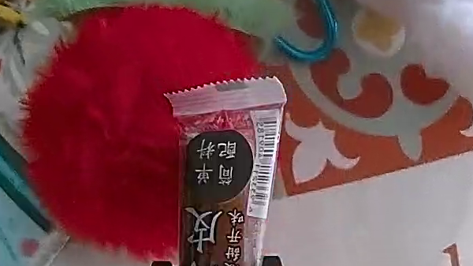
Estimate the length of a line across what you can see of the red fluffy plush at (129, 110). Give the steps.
Real span ≈ 7.0 cm
Edge pixels: (74, 235), (176, 7)
Span in the image = √((176 - 74)² + (235 - 7)²) = 250 px
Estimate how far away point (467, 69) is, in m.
0.124
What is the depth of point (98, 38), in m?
0.126
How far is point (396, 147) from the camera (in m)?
0.158
